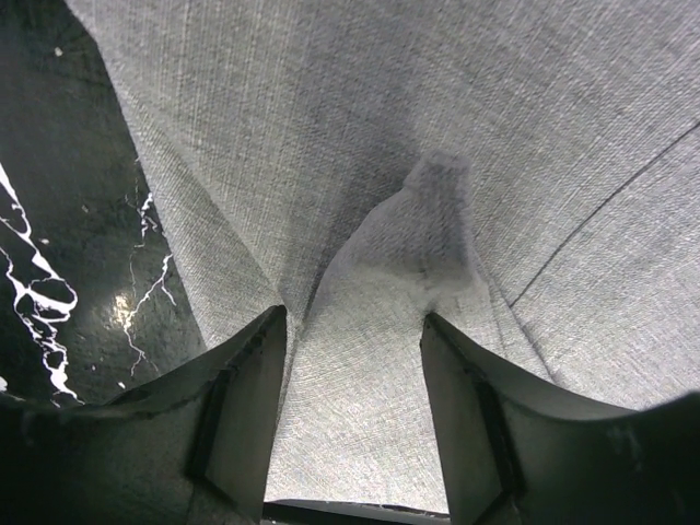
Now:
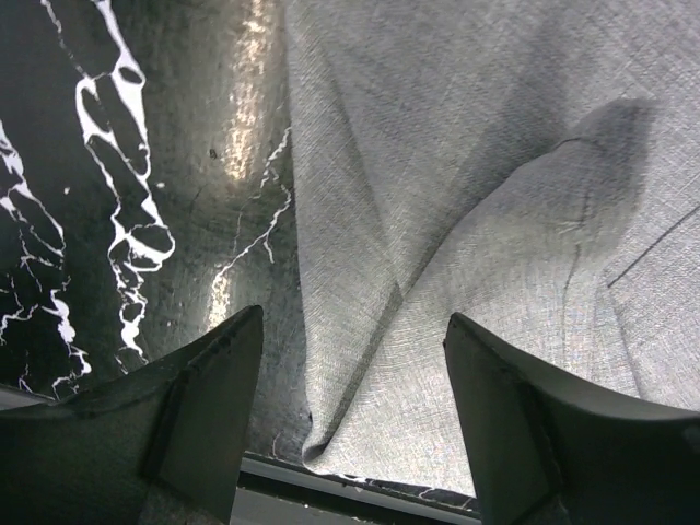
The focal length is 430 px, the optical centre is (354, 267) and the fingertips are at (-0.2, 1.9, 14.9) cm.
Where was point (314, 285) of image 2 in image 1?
[208, 330]
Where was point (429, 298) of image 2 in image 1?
[320, 336]
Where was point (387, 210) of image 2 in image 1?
[257, 255]
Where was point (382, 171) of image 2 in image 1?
[238, 219]
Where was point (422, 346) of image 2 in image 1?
[328, 380]
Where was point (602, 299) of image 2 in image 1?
[505, 319]
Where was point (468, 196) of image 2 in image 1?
[337, 234]
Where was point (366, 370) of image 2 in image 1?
[283, 405]
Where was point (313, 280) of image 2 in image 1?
[206, 326]
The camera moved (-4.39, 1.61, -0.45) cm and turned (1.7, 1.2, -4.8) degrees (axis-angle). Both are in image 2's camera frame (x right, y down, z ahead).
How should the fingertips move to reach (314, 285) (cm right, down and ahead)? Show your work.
Same point in image 1: (208, 330)
Lens distortion: small
Corrected for the turn = (208, 330) rotated by (-1.7, -1.2, 4.8) degrees = (192, 331)
Parallax in x = 192 − 314 = -122 px
Pixels from centre = 192 − 354 = -162 px
Depth = (focal length × move right − pixels from centre × move ahead) ÷ parallax = (430 × (-4.39) − (-162) × (-0.45)) ÷ (-122) = (-1887.7 − 72.9) ÷ (-122) = -1960.6 ÷ (-122) = 16.1 cm
Right of the camera = (x − centre x) × depth ÷ focal length = (314 − 354) × 16.1 ÷ 430 = -1.5 cm
Down from the camera = (y − centre y) × depth ÷ focal length = (285 − 267) × 16.1 ÷ 430 = 0.7 cm
Offset = (right, down, depth) − fingertips = (-1.5, 0.7, 16.1) − (-0.2, 1.9, 14.9) = (-1.3, -1.2, 1.2) cm
Would the fingertips close on that exact spot? no
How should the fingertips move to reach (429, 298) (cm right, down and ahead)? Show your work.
Same point in image 1: (320, 336)
Lens distortion: small
Corrected for the turn = (320, 336) rotated by (-1.7, -1.2, 4.8) degrees = (304, 346)
Parallax in x = 304 − 429 = -125 px
Pixels from centre = 304 − 354 = -50 px
Depth = (focal length × move right − pixels from centre × move ahead) ÷ parallax = (430 × (-4.39) − (-50) × (-0.45)) ÷ (-125) = (-1887.7 − 22.5) ÷ (-125) = -1910.2 ÷ (-125) = 15.3 cm
Right of the camera = (x − centre x) × depth ÷ focal length = (429 − 354) × 15.3 ÷ 430 = 2.7 cm
Down from the camera = (y − centre y) × depth ÷ focal length = (298 − 267) × 15.3 ÷ 430 = 1.1 cm
Offset = (right, down, depth) − fingertips = (2.7, 1.1, 15.3) − (-0.2, 1.9, 14.9) = (2.9, -0.8, 0.4) cm
Would the fingertips close on that exact spot? maybe
